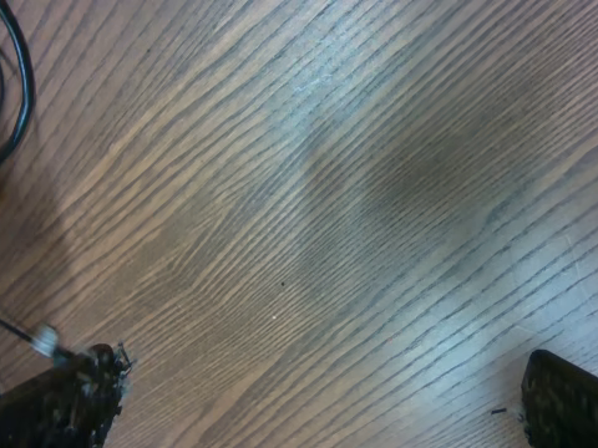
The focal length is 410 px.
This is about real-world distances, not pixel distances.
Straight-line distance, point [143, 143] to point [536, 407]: 0.227 m.
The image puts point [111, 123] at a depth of 0.241 m.
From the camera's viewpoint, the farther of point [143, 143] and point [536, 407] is point [143, 143].
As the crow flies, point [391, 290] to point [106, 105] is 0.196 m.
